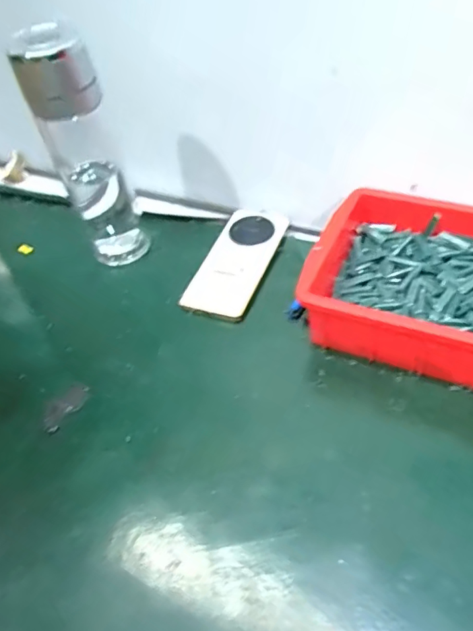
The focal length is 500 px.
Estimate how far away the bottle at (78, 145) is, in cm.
53.1
